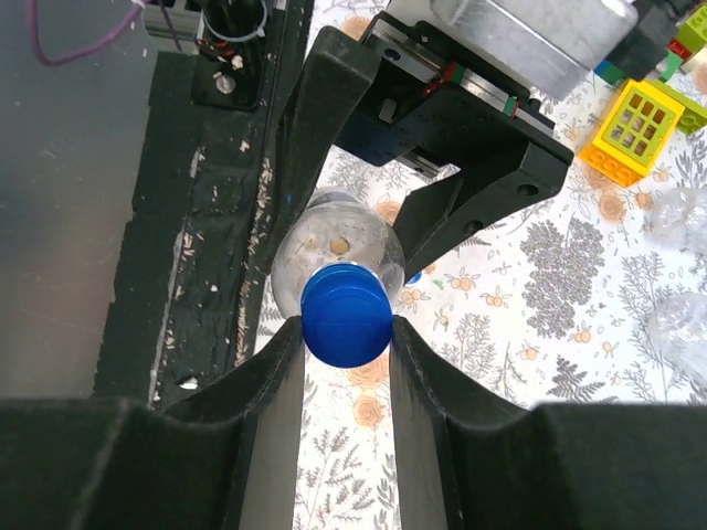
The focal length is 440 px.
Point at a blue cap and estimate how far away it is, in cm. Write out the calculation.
Pixel: (347, 311)
Edge pixels: (347, 263), (347, 367)
Size in pixels = 367 - 263 = 104 px
Real size ≈ 3.4 cm
Depth = focal length × real size / size in pixels = 440 × 3.4 / 104 = 14.4 cm
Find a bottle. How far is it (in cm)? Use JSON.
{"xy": [337, 276], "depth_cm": 14.0}
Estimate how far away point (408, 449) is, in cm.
9.1
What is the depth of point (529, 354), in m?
0.43
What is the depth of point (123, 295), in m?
0.41
